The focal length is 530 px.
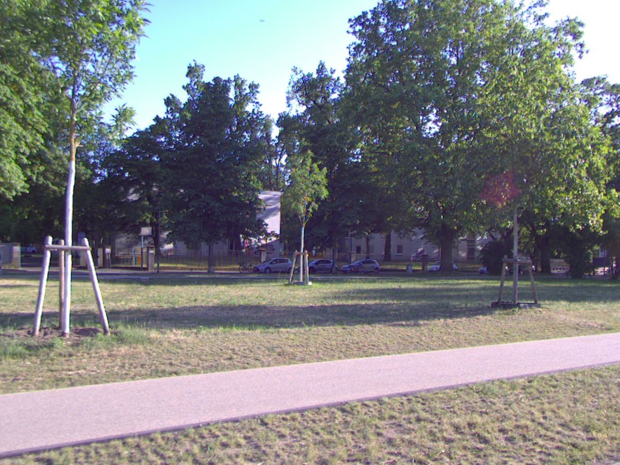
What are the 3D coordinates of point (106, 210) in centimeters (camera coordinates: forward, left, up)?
(5751, 2251, 229)

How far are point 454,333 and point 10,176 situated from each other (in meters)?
16.7

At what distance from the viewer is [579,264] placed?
42.3 metres

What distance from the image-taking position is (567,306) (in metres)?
13.6

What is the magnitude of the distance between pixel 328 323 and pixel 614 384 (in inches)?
172

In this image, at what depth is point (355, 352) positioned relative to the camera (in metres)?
7.65

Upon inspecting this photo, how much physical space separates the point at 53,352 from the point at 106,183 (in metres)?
50.1

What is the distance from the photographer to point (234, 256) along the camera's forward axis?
56.4m

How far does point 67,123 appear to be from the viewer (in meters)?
7.60

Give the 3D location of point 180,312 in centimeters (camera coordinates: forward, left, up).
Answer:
(1108, 278, -164)

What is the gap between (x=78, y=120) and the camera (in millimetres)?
7547

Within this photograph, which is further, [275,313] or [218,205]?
[218,205]

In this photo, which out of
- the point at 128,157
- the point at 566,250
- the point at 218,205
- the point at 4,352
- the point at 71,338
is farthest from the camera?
the point at 128,157

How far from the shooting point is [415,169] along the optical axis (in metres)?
35.0

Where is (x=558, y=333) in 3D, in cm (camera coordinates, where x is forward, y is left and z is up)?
(995, -449, -178)

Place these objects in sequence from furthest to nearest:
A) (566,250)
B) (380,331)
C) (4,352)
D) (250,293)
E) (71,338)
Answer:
(566,250) > (250,293) > (380,331) > (71,338) > (4,352)

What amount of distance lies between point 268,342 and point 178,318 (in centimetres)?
303

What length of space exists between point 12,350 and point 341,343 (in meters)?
4.43

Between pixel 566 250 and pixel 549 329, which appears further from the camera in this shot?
pixel 566 250

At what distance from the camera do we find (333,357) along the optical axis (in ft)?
23.1

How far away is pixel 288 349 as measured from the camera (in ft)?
24.0

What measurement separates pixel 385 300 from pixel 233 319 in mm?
5958
